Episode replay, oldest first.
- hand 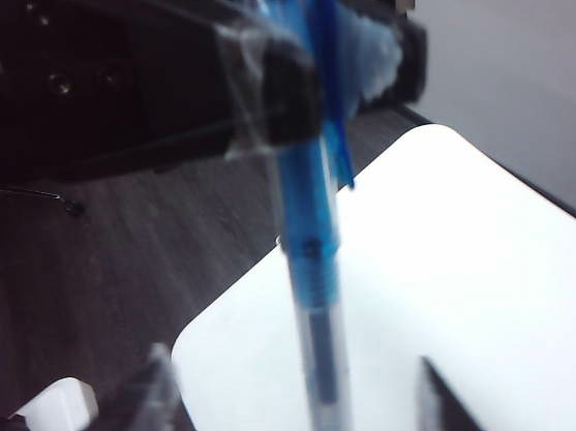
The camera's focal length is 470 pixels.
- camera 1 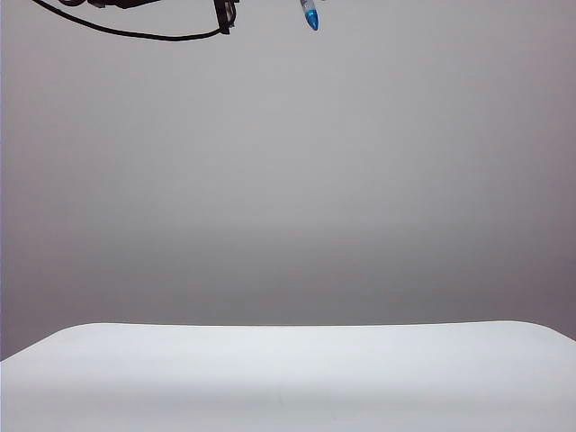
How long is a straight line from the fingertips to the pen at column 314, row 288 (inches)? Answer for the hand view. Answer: ~0.6 inches
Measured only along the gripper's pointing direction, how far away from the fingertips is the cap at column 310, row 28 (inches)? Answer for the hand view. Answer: ~0.8 inches
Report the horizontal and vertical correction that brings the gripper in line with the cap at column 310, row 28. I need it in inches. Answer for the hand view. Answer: 0.2 inches right; 2.4 inches up
